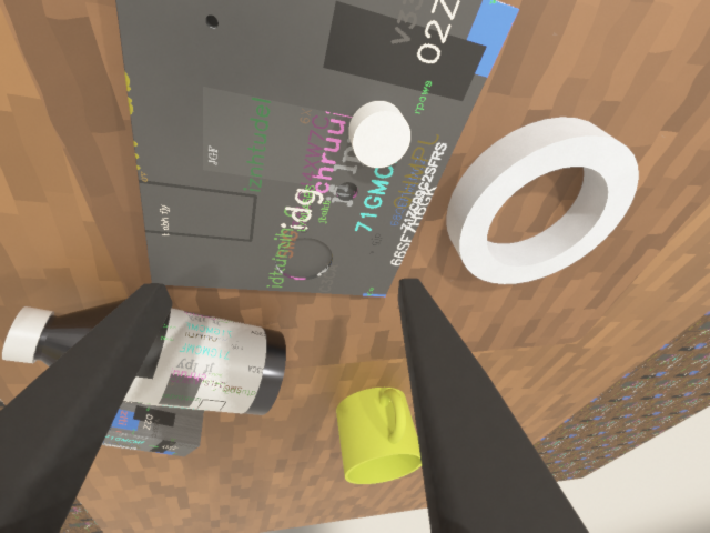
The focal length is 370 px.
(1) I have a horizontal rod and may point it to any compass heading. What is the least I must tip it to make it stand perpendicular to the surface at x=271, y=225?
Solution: Around 90°
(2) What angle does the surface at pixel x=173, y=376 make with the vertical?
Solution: Around 55°
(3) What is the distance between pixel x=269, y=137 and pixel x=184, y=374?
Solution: Around 15 centimetres
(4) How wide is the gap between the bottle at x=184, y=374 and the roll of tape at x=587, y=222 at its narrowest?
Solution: Around 14 centimetres
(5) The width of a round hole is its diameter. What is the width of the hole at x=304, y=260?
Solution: Around 4 centimetres
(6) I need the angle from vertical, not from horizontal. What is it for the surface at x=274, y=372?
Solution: Around 33°
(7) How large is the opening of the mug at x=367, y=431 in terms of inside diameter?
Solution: Around 7 centimetres
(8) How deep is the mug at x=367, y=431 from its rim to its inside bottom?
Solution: Around 6 centimetres
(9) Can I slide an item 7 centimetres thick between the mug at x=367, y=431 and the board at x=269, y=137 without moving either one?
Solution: Yes
